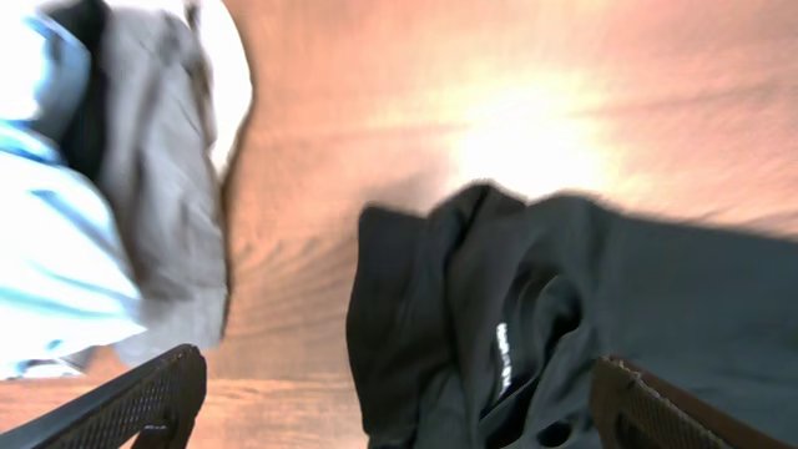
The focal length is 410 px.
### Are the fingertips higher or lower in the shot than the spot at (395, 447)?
Higher.

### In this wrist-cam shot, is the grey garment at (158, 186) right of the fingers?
No.

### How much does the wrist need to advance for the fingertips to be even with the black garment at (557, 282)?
19.5 centimeters.

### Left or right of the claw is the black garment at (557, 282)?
Right.

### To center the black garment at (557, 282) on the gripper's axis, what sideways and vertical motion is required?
Right: 12.4 centimeters; down: 10.7 centimeters.

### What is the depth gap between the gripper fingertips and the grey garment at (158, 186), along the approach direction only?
19.7 centimeters.

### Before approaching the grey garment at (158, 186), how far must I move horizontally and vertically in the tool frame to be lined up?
Left: 17.0 centimeters; down: 2.8 centimeters.

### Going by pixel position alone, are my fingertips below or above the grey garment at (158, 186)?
Below.

